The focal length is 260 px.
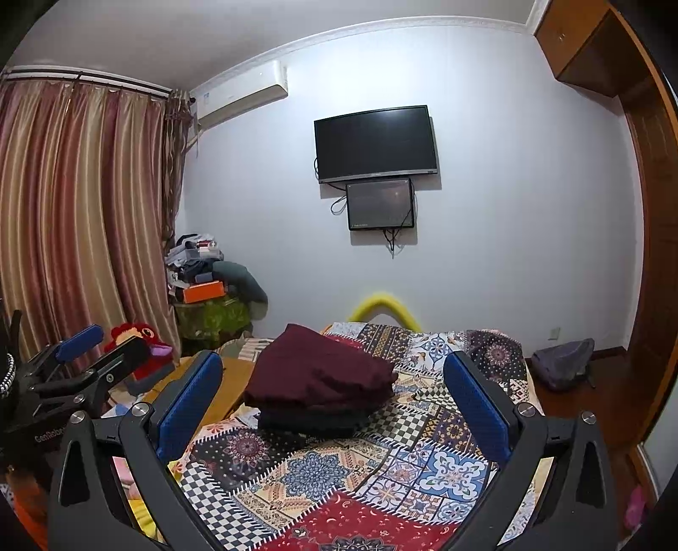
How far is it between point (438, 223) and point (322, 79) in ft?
4.272

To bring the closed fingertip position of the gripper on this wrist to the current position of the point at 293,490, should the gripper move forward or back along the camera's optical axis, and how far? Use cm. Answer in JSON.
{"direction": "forward", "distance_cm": 22.9}

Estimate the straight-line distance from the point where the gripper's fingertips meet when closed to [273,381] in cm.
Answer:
40.8

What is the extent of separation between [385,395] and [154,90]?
2706 millimetres

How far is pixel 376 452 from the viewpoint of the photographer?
1.490 ft

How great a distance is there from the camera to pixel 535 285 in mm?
1309

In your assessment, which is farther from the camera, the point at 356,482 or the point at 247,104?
the point at 247,104

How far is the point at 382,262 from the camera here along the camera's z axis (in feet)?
5.379

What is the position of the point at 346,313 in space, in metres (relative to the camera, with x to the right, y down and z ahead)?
(0.115, 0.227, 1.804)

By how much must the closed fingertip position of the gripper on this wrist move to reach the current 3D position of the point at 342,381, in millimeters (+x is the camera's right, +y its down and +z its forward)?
(22, 146, 321)

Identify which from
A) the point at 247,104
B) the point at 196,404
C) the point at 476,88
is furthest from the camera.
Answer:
the point at 247,104

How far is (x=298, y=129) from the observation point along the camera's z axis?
5.287 ft

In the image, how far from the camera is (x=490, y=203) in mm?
1321

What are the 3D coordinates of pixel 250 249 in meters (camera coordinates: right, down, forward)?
(-0.614, -0.242, 1.950)

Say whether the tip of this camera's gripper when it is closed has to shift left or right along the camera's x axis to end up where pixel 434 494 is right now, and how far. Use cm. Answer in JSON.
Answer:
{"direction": "right", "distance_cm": 18.5}

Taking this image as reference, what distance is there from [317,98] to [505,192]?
4.603ft

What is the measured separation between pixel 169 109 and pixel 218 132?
0.583 m

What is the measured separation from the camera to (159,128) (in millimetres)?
1612

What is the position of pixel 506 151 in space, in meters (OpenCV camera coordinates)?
(1.096, -0.807, 1.197)

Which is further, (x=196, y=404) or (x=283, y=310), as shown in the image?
(x=283, y=310)

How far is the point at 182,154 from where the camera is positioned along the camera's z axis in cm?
190.4

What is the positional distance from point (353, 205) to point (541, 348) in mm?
1667

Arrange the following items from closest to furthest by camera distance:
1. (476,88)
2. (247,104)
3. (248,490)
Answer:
(248,490) < (476,88) < (247,104)

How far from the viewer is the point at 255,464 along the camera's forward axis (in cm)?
42.9

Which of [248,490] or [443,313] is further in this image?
[443,313]

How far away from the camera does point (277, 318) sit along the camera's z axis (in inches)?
78.87

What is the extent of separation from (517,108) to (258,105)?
1892 millimetres
